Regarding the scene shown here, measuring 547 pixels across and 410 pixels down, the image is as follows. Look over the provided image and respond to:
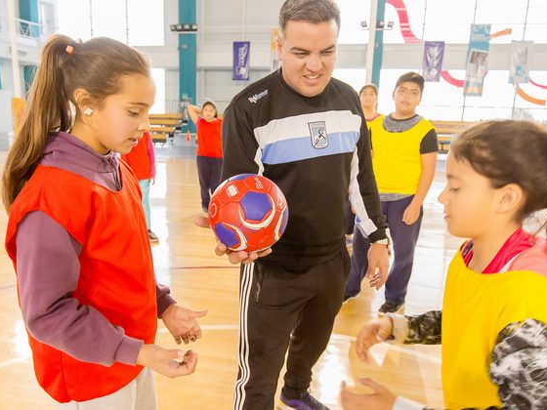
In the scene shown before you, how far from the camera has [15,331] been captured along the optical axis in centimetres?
301

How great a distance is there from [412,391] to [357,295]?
1219mm

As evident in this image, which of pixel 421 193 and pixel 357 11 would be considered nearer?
pixel 421 193

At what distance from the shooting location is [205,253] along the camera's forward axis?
4690 mm

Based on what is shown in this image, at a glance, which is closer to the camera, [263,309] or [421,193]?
[263,309]

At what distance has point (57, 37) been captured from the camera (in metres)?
1.12

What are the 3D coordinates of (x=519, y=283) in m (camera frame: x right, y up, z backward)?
(0.49, -0.16, -0.83)

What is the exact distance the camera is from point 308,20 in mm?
1474

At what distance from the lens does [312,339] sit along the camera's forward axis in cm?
189

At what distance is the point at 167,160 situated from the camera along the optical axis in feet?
38.8

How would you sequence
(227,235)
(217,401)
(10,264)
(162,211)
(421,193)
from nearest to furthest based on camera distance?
(227,235) → (217,401) → (421,193) → (10,264) → (162,211)

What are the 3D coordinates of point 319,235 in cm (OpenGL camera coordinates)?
(19, -12, -170)

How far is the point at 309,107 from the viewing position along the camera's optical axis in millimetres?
1637

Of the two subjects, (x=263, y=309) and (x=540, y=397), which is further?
(x=263, y=309)

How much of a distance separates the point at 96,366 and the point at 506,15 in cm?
1894

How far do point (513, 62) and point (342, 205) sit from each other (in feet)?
47.8

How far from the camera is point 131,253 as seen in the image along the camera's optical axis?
118 centimetres

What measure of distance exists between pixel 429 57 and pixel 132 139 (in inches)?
523

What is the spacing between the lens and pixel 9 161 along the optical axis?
3.57ft

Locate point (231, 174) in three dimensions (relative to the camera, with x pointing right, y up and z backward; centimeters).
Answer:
(-16, 11, -161)

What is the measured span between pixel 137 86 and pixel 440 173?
1050 cm

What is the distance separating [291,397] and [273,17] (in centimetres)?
1890

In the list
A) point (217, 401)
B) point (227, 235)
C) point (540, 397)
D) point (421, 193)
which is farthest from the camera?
point (421, 193)
